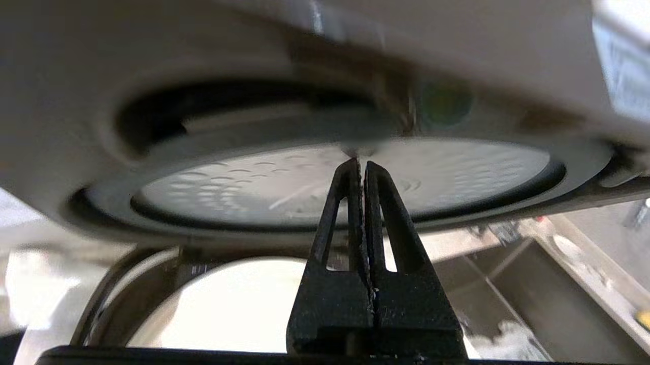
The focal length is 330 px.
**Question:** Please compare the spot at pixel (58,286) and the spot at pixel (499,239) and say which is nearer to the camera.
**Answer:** spot at pixel (58,286)

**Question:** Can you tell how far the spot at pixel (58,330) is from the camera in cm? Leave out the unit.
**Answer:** 33.7

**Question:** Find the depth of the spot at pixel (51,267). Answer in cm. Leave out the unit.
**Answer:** 34.6

